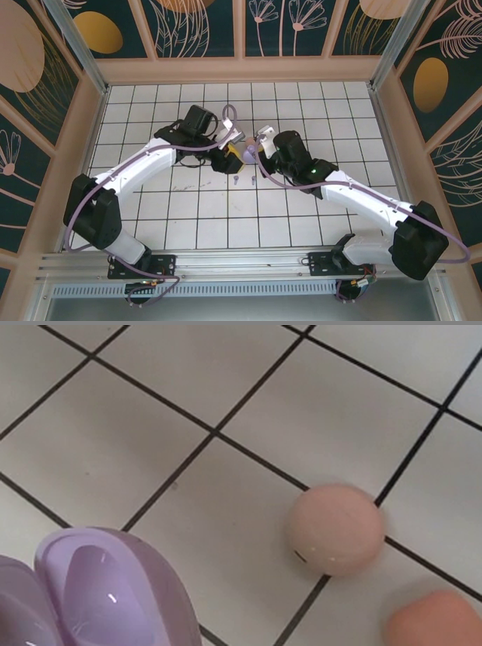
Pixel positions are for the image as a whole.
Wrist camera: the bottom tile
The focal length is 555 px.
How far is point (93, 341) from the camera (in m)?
0.368
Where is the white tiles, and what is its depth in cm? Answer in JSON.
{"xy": [188, 344], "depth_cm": 36.6}
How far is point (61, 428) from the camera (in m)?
0.335
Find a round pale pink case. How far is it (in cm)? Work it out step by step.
Position in the image: (335, 528)
Edge pixels: (286, 530), (384, 530)
Apparent size = 384 − 286 = 98 px
Actual size ≈ 4.9 cm
Distance = focal length × actual size / apparent size = 555 × 4.9 / 98 = 27.8 cm
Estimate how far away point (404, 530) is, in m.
0.298
